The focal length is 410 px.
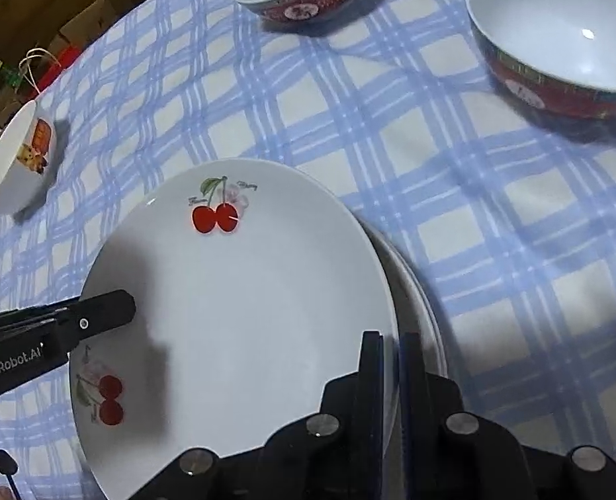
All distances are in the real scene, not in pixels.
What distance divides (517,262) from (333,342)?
9.1 centimetres

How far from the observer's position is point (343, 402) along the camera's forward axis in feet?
0.289

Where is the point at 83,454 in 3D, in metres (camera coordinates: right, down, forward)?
(-0.183, 0.155, 0.253)

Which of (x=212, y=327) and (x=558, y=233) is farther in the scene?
(x=212, y=327)

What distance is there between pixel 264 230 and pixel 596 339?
0.159 m

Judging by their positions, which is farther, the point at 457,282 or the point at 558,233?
the point at 457,282

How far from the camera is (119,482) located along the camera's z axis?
0.543 ft

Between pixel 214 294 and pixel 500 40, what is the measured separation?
8.06 inches

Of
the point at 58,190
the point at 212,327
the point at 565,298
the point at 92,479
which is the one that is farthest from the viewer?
the point at 58,190

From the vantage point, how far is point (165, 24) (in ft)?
1.246

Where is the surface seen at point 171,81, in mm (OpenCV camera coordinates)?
(-126, -144, 324)

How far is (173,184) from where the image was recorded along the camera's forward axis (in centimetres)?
20.0

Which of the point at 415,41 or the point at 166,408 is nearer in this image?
the point at 166,408

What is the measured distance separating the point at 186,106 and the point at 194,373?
0.193 m

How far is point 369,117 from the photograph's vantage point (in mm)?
216

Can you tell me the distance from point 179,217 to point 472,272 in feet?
0.487

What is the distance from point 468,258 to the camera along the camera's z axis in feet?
0.590

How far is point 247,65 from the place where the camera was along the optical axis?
26.3cm

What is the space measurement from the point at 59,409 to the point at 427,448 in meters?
0.320

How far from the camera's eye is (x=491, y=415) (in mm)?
154

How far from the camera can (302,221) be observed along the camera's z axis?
6.65 inches

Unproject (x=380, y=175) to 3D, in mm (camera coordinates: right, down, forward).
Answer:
(38, -39, 210)

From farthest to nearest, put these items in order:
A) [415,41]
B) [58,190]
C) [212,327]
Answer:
[58,190], [415,41], [212,327]
